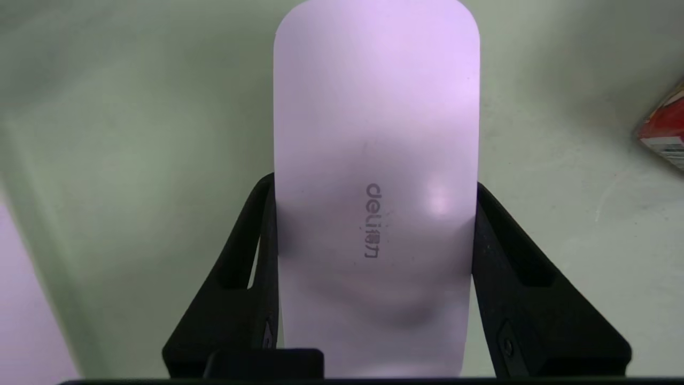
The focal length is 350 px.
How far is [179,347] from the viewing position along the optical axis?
0.069m

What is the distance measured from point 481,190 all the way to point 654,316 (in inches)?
3.53

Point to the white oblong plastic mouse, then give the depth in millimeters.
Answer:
(374, 160), 108 millimeters

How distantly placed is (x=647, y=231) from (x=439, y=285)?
86mm

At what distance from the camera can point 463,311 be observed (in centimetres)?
11.6

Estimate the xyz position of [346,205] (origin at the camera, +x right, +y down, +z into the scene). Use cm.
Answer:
(0.1, 0.3, 11.1)

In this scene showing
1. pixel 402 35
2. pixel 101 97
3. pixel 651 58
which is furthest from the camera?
pixel 101 97

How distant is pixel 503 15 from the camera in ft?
0.418

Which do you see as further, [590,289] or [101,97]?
[101,97]

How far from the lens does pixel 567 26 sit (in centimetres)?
12.4

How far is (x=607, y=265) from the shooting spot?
132 mm

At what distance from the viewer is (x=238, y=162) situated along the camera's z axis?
0.497 ft

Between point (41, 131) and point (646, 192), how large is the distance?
0.264 m

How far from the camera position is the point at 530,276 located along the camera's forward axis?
3.59 inches

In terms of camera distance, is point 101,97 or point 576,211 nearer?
point 576,211

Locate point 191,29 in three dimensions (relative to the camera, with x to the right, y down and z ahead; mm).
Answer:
(-65, -72, 148)

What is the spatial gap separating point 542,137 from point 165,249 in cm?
17.0

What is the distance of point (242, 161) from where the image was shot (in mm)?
151
